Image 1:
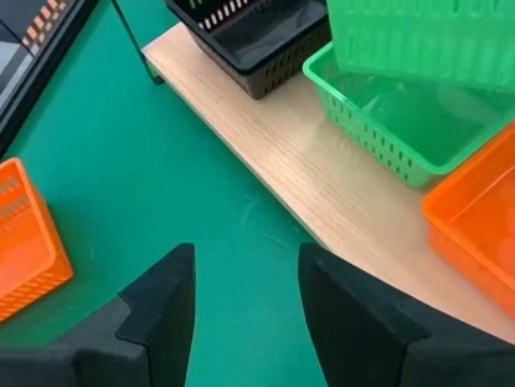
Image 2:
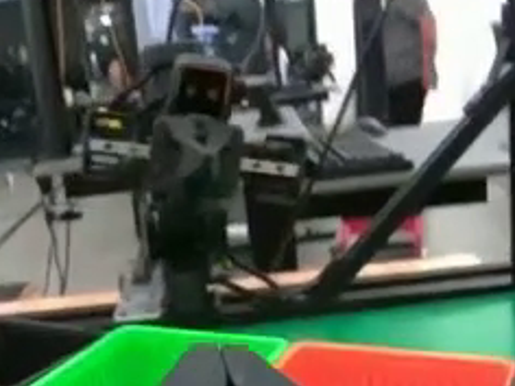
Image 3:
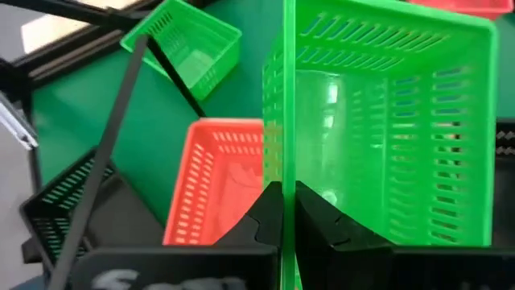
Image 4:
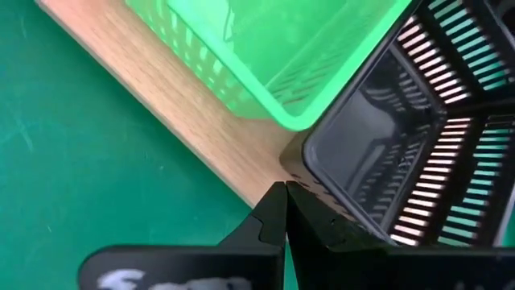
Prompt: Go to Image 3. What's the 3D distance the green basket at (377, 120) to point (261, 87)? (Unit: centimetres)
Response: Best guess: 20.9 cm.

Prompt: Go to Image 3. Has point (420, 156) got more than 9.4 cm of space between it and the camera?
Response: Yes.

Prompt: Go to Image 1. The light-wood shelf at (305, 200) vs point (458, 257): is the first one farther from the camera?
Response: Yes.

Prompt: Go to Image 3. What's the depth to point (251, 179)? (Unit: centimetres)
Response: Point (251, 179) sits about 30.0 cm away.

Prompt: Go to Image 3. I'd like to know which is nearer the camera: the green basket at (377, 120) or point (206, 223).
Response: The green basket at (377, 120) is closer.

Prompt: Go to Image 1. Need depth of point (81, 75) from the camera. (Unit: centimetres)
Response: About 45.0 cm from the camera.

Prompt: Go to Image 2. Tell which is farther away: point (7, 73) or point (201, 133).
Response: Point (7, 73) is farther.

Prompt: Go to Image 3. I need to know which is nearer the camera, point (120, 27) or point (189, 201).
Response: I'd say point (189, 201).

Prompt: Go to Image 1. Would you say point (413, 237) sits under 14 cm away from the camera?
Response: No.

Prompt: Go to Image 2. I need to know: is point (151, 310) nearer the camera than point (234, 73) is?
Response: No.

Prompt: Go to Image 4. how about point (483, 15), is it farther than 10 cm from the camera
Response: Yes.

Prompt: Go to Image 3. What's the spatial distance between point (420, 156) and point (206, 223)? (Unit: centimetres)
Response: Roughly 20.9 cm.

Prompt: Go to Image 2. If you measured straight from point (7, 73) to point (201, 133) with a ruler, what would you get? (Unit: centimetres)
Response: Roughly 476.5 cm.

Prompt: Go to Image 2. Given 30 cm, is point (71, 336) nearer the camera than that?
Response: No.

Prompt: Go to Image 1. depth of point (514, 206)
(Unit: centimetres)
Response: I'd say 29.6 cm.

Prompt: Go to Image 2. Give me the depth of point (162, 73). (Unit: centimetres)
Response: Maybe 62.6 cm.

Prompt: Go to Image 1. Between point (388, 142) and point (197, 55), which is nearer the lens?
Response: Point (388, 142) is nearer.

